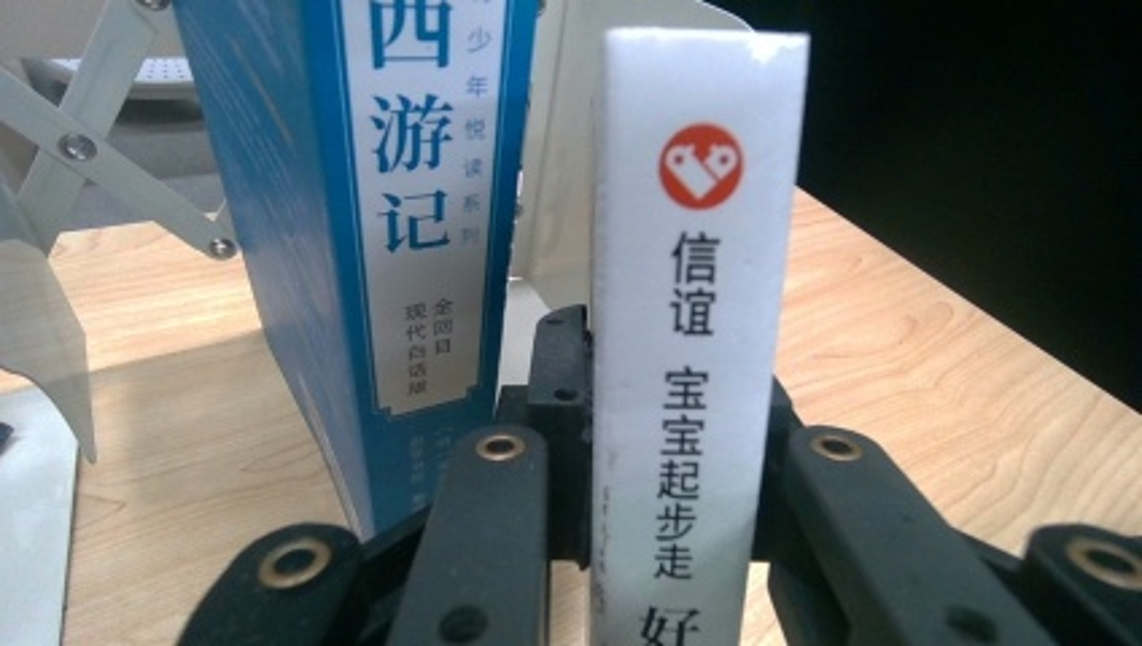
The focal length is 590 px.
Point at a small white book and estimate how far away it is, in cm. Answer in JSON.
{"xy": [704, 87], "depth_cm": 5.3}
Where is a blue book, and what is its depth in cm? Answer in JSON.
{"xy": [362, 92], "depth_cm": 7.3}
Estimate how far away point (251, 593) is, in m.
0.054
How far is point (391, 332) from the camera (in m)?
0.097
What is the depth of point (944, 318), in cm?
38.5
